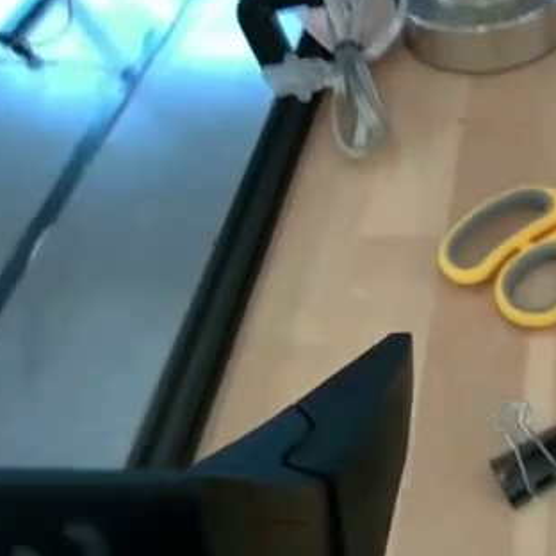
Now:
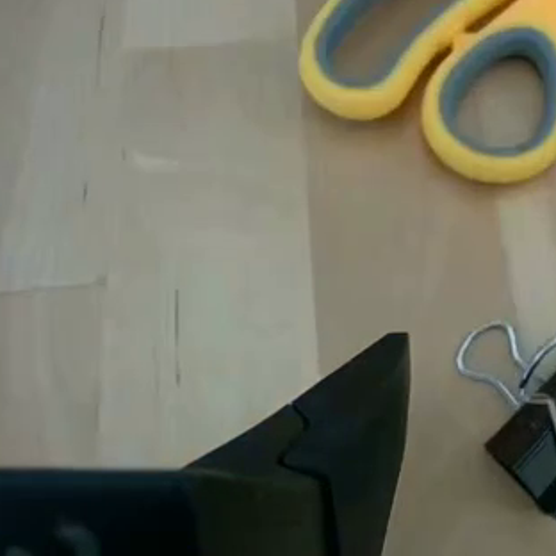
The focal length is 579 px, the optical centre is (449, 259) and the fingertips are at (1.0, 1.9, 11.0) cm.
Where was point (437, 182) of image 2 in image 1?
[498, 323]
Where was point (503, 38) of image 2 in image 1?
[548, 246]
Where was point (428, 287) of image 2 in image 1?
[477, 385]
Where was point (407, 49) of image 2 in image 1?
[494, 249]
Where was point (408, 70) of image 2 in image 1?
[493, 260]
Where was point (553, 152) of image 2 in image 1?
out of view
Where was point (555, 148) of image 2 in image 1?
out of view
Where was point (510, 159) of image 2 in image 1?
[536, 315]
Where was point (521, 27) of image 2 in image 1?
out of view
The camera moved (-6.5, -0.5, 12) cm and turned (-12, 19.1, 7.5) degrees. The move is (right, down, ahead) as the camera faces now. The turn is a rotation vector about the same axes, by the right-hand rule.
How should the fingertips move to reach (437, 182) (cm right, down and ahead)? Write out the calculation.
In image 1: (498, 323)
Lens distortion: small
With the camera's turn undone = (498, 323) rotated by (12, -19.1, -7.5) degrees = (302, 206)
Parallax in x = 302 - 437 = -135 px
Pixels from centre = 302 - 449 = -147 px
Depth = (focal length · move right - pixels from centre · move ahead) / parallax = (579 · (-6.5) - (-147) · 12) / (-135) = (-3763.5 - (-1764)) / (-135) = -1999.5 / (-135) = 14.8 cm
Right of the camera = (x - centre x) · depth / focal length = (437 - 449) · 14.8 / 579 = -0.3 cm
Down from the camera = (y - centre y) · depth / focal length = (182 - 259) · 14.8 / 579 = -2.0 cm
Offset = (right, down, depth) - fingertips = (-0.3, -2.0, 14.8) - (1.0, 1.9, 11.0) = (-1.3, -3.9, 3.8) cm
Would closing now pinch that exact spot? no
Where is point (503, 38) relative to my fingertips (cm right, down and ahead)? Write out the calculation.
In image 1: (548, 246)
Lens distortion: small
With the camera's turn undone = (548, 246) rotated by (12, -19.1, -7.5) degrees = (342, 121)
Parallax in x = 342 - 503 = -161 px
Pixels from centre = 342 - 449 = -107 px
Depth = (focal length · move right - pixels from centre · move ahead) / parallax = (579 · (-6.5) - (-107) · 12) / (-161) = (-3763.5 - (-1284)) / (-161) = -2479.5 / (-161) = 15.4 cm
Right of the camera = (x - centre x) · depth / focal length = (503 - 449) · 15.4 / 579 = 1.4 cm
Down from the camera = (y - centre y) · depth / focal length = (38 - 259) · 15.4 / 579 = -5.9 cm
Offset = (right, down, depth) - fingertips = (1.4, -5.9, 15.4) - (1.0, 1.9, 11.0) = (0.4, -7.8, 4.4) cm
Would closing now pinch that exact spot? no
